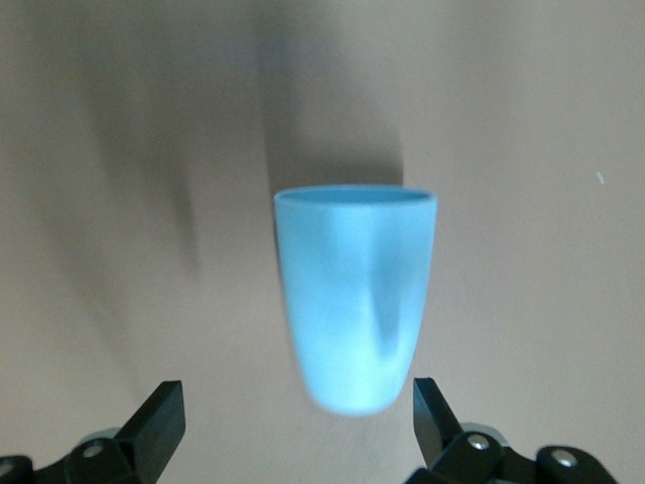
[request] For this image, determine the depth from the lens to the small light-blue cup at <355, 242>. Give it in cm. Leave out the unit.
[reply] 17.8
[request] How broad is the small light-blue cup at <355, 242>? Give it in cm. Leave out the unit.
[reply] 7.4
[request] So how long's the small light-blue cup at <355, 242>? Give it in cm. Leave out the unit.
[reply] 12.1
